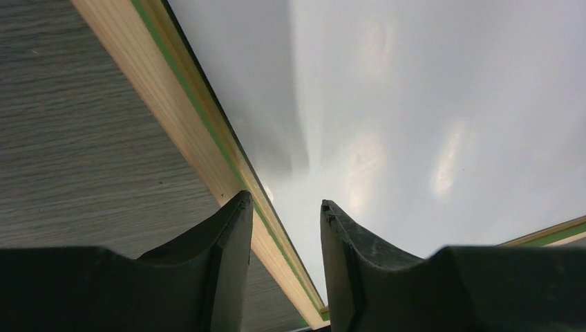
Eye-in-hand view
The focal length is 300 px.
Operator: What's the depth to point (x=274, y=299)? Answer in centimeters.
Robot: 28.5 cm.
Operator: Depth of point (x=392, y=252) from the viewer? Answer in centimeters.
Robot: It's about 7.9 cm away.
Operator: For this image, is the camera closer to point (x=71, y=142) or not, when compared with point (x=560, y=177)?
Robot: Yes
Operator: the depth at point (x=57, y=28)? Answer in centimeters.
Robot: Roughly 10.2 cm.
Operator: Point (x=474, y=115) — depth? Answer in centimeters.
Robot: I'd say 17.6 cm.
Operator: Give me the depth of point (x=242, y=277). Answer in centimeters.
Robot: Roughly 11.7 cm from the viewpoint.
